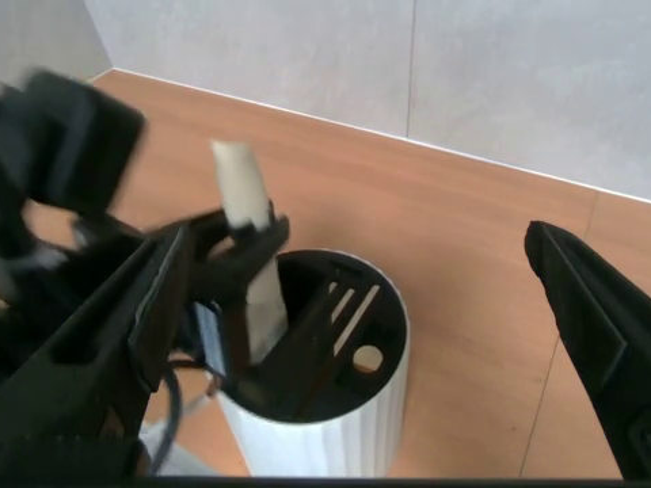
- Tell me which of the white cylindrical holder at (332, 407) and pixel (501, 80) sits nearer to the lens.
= white cylindrical holder at (332, 407)
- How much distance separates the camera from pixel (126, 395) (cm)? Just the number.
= 8.2
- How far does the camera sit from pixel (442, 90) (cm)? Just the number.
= 68.9
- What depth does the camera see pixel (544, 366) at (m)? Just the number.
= 0.497
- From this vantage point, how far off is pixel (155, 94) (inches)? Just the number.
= 39.6
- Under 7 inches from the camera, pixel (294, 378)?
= No.
